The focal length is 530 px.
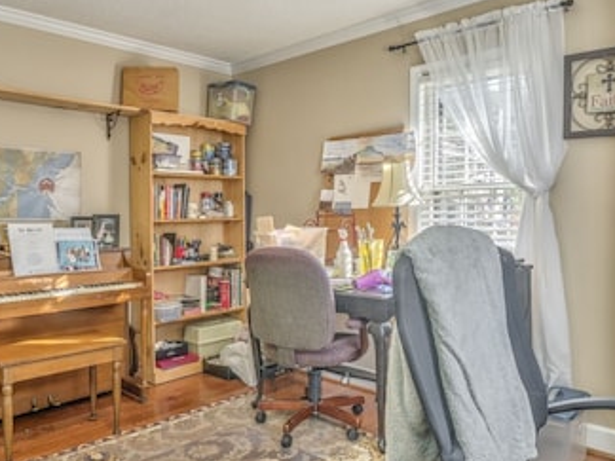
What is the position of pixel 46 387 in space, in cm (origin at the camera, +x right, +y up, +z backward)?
(-158, -97, -327)

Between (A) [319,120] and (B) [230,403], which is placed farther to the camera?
(A) [319,120]

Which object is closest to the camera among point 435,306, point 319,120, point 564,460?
point 435,306

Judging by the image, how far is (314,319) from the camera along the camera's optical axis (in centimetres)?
267

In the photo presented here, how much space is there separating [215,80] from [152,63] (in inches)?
22.5

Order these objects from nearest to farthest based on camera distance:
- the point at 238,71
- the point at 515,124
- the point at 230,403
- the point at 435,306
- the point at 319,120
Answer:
the point at 435,306
the point at 515,124
the point at 230,403
the point at 319,120
the point at 238,71

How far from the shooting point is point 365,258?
3.35 metres

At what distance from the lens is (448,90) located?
3.11m

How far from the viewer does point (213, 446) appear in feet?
8.88

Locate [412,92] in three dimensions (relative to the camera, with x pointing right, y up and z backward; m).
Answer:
(0.67, 0.86, -3.38)

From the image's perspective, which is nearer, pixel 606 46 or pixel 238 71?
pixel 606 46

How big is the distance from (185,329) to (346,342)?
178cm

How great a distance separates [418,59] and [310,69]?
0.96 m

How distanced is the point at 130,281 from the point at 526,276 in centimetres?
239

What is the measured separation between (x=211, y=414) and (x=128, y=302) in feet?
3.23

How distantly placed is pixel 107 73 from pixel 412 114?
2215 millimetres

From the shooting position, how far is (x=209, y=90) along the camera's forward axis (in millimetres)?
4557

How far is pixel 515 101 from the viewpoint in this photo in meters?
2.81

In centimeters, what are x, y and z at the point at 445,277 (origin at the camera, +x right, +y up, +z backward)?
(32, -11, -121)

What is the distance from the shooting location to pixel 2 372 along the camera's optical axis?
2.61 m

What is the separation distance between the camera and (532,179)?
276 centimetres

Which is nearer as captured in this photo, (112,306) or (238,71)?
(112,306)

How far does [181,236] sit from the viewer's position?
4.29 metres
